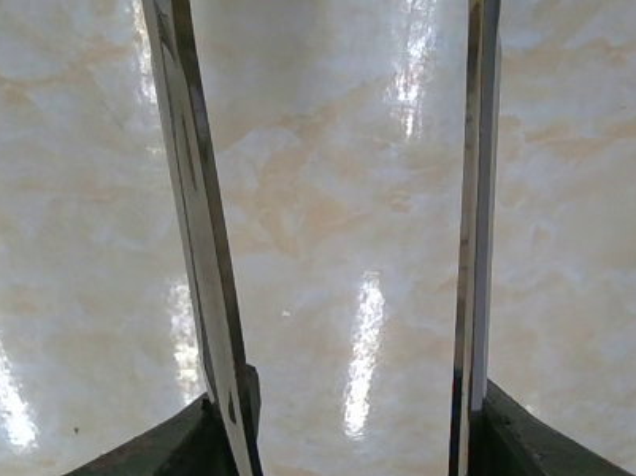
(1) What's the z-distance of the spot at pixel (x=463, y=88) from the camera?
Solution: approx. 20 centimetres
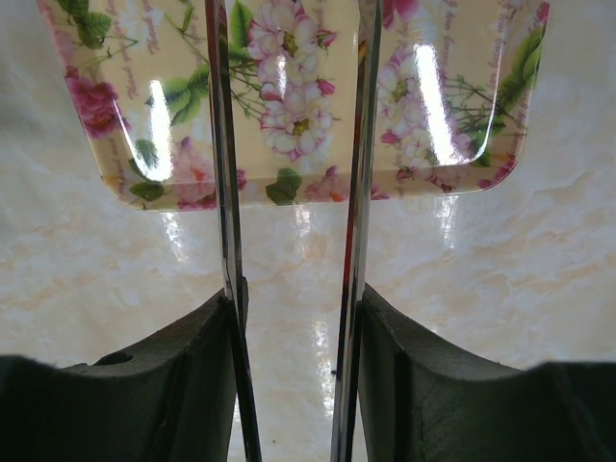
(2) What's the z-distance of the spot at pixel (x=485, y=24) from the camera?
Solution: approx. 16 centimetres
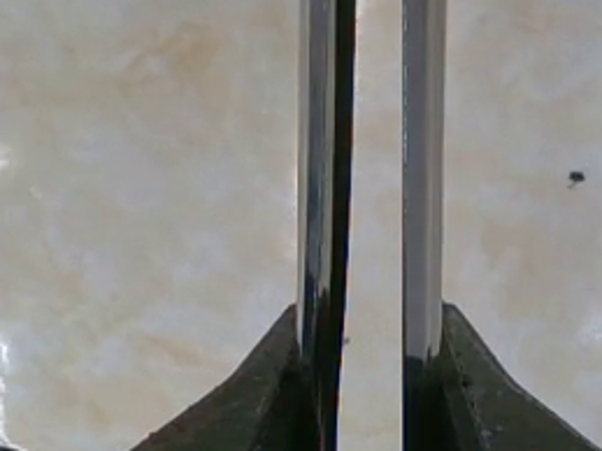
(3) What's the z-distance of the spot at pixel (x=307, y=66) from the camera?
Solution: approx. 29 centimetres
